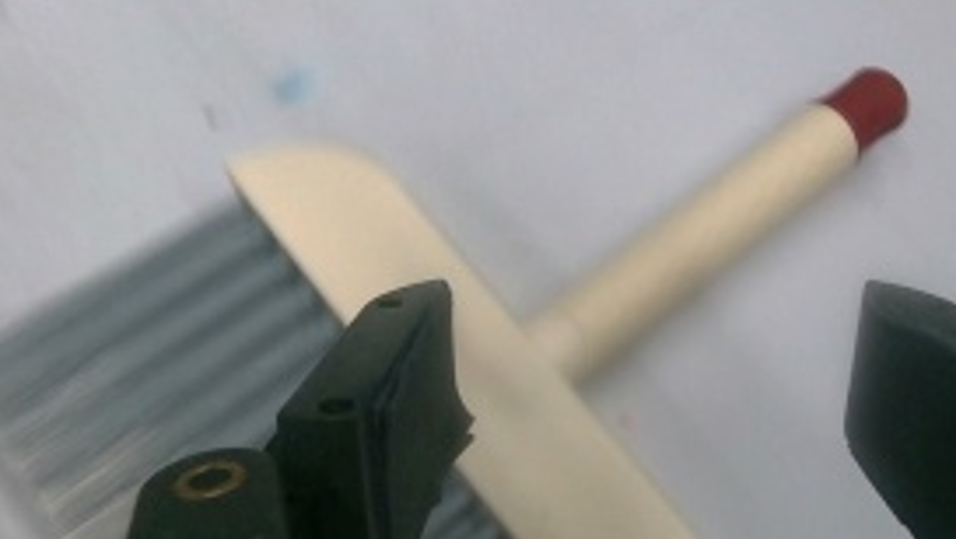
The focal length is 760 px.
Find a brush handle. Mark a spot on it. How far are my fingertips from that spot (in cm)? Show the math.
Where the fingertips would meet: pixel (654, 359), depth ≈ 11.2 cm
Brush handle: pixel (597, 320), depth ≈ 19.8 cm
Forward = object depth - fingertip depth = 19.8 - 11.2 = 8.6 cm
Right of the fingertips ≈ -0.8 cm
Down from the fingertips ≈ -0.5 cm
Straight-line distance = √(forward² + right² + down²) = √(8.6² + (-0.8)² + (-0.5)²) = 8.7 cm
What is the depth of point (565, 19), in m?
0.243
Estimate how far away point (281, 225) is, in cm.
19.0
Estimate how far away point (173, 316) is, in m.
0.181
